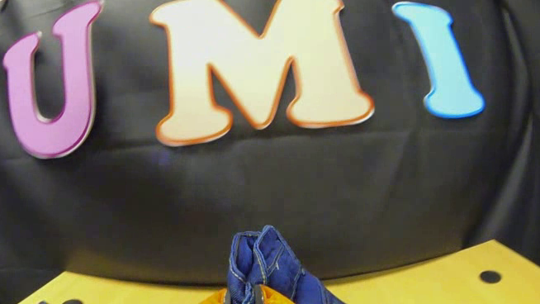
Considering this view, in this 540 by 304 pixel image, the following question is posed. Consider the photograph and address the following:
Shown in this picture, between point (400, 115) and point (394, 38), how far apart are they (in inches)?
6.42

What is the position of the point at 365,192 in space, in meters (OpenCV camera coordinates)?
(0.163, 0.074, 0.422)

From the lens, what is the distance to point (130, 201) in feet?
1.312

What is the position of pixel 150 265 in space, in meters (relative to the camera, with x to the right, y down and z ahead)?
(-0.220, 0.238, 0.411)

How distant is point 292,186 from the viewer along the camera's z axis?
0.412m

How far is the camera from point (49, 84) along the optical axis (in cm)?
36.4

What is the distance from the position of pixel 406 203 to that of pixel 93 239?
1.975 ft

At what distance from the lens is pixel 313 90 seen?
1.313 ft

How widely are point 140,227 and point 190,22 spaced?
1.346 feet

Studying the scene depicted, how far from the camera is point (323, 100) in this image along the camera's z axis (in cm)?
40.3

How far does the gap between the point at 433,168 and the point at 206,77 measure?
44.1 centimetres

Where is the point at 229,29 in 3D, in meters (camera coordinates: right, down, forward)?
(-0.061, -0.227, 0.382)

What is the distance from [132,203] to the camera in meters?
0.400

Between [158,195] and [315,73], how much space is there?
1.115ft

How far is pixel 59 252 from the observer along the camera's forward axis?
0.400 meters

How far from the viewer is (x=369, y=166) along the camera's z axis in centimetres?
41.8

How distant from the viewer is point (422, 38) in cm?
40.7

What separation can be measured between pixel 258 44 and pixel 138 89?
0.688 feet
